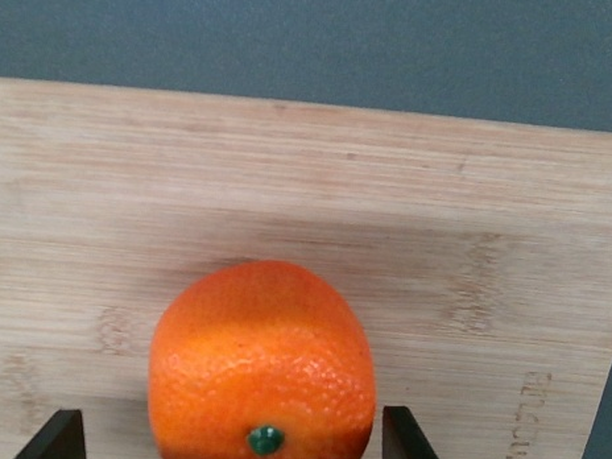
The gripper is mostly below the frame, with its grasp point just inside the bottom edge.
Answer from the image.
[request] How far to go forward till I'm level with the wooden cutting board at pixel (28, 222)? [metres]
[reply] around 0.012 meters
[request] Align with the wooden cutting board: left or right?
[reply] left
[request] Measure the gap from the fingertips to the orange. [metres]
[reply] around 0.053 meters
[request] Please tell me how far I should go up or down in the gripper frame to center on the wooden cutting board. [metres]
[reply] 0.070 meters up
